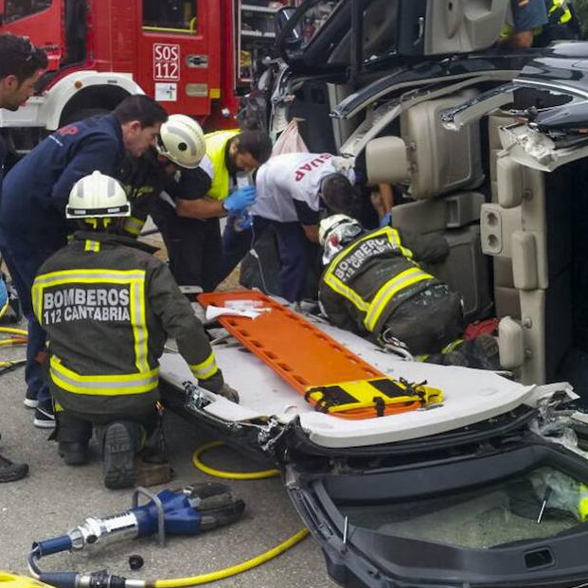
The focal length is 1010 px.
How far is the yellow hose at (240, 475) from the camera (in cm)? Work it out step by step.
Edge pixels: (200, 446), (269, 478)
True size ~ 30.1 cm
Size in the image = sqrt((269 - 200)**2 + (478 - 446)**2) = 76 px
Distance from the camera = focal length * true size / size in the image = 1010 * 30.1 / 76 = 400.0 cm
